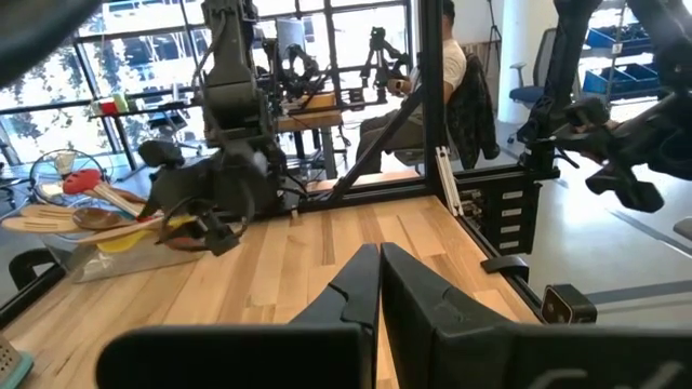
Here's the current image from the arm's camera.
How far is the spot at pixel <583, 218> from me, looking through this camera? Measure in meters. 2.27
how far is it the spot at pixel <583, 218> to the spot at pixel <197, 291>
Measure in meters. 2.48
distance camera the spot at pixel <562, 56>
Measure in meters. 0.67
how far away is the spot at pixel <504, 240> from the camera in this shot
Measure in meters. 0.81
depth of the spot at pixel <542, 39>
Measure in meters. 3.57
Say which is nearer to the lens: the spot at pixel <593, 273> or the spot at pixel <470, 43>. spot at pixel <593, 273>
